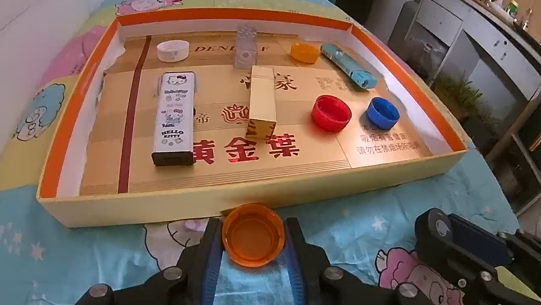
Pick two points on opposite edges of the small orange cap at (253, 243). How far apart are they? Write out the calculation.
Real size ≈ 3.1 cm
Endpoints: (253, 203), (253, 267)
Size in pixels = 267 − 203 = 64 px
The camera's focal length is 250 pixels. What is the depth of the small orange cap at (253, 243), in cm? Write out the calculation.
Depth = focal length × real size ÷ size in pixels = 250 × 3.1 ÷ 64 = 12.1 cm
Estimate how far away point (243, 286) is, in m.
0.110
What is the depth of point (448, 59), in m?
0.926
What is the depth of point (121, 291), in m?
0.069
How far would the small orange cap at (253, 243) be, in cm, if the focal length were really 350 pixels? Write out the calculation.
Depth = focal length × real size ÷ size in pixels = 350 × 3.1 ÷ 64 = 17.0 cm
